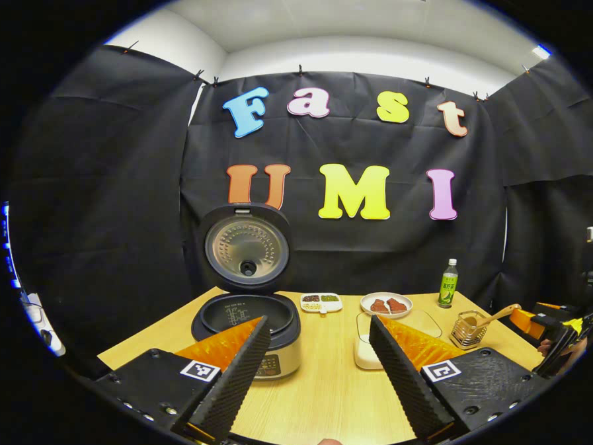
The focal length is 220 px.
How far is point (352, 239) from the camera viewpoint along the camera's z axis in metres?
0.936

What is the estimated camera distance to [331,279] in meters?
0.940

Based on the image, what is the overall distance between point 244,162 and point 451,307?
115.5 cm

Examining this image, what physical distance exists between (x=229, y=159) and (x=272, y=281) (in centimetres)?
80.1

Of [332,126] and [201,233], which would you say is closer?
[201,233]

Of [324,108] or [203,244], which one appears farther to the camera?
[324,108]

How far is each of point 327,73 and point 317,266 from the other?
1.248 metres

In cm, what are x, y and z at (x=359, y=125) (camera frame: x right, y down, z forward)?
(30.6, -56.6, 93.9)

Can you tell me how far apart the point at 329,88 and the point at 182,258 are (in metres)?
1.314

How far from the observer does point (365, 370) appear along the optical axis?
1.070 feet

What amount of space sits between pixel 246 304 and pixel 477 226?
1.117 meters

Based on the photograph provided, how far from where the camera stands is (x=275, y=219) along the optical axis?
0.431 metres

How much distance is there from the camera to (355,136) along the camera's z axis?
0.945 metres

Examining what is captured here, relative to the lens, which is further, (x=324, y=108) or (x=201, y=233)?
(x=324, y=108)

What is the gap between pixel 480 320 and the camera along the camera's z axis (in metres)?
0.295

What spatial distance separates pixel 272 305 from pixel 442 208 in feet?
3.037

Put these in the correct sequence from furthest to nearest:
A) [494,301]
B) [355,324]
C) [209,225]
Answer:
[494,301]
[355,324]
[209,225]

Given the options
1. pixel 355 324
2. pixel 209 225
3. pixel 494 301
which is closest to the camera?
pixel 209 225

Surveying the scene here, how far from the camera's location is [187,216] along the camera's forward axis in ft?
3.250

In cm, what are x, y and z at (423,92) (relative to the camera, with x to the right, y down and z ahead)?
(73.3, -93.1, 88.2)

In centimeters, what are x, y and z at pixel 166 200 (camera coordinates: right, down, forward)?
(-66.3, -12.8, 91.3)

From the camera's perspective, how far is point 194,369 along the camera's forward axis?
6.5 centimetres

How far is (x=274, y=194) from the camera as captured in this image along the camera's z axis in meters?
0.975
